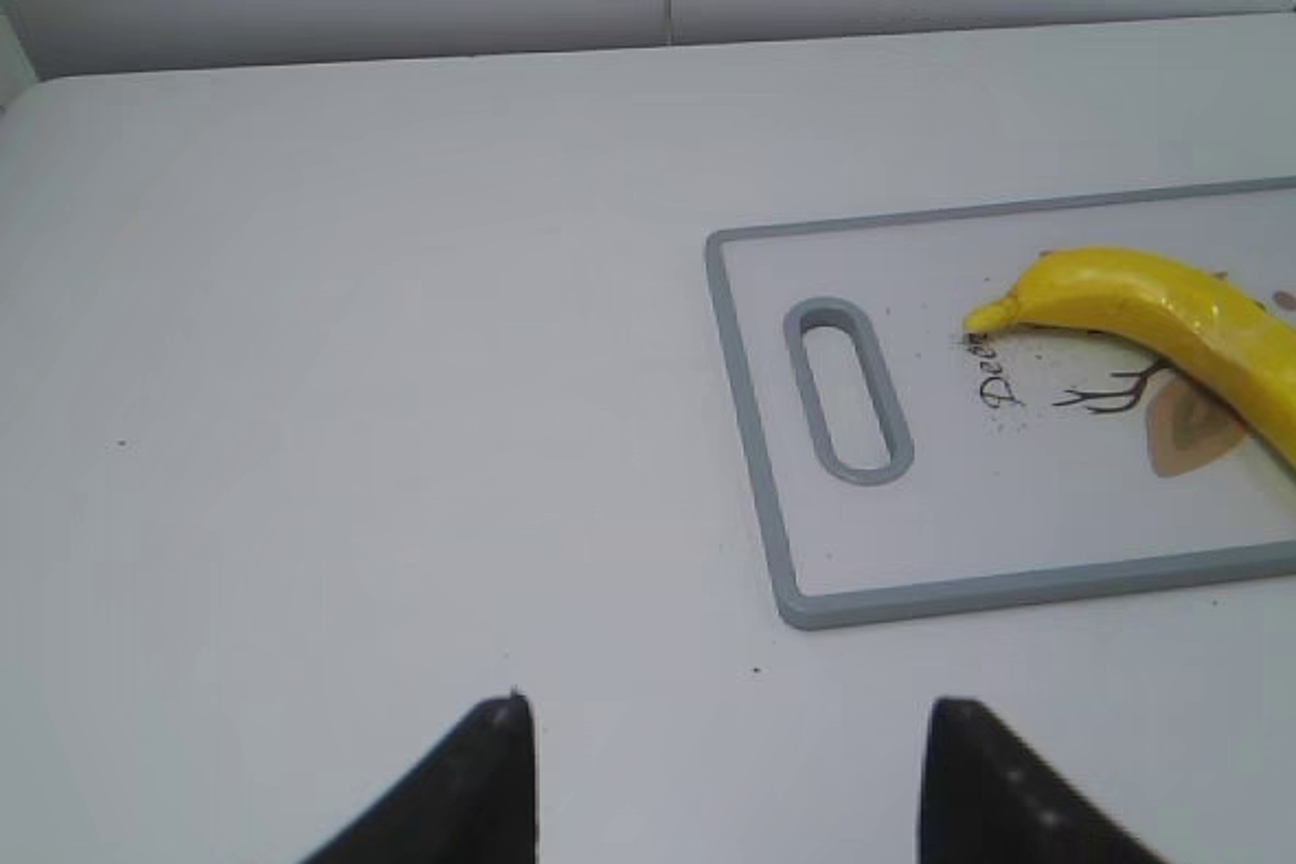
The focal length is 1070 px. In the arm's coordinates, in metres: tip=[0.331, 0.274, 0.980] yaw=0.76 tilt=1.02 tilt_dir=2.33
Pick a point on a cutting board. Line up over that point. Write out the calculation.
Cutting board: at (1049, 465)
Going straight down, the gripper lands: below the image
Offset right in the image ≈ 0.136 m
Offset up in the image ≈ 0.231 m
Image right, in the arm's axes = (cos(yaw), sin(yaw)) = (cos(0.76), sin(0.76)) = (0.725, 0.689)
Image up, in the arm's axes = (-sin(yaw), cos(yaw)) = (-0.689, 0.725)
Move = offset right · image right + offset up · image up = 0.136 · (0.725, 0.689) + 0.231 · (-0.689, 0.725) = (-0.061, 0.261) m
Goal = tip + move = (0.331, 0.274) + (-0.061, 0.261) = (0.270, 0.535) m
Distance to move = √((-0.061)² + 0.261²) = 0.268 m
Lined up before the move (within 0.02 m)? 0.268 ≥ 0.02, so no
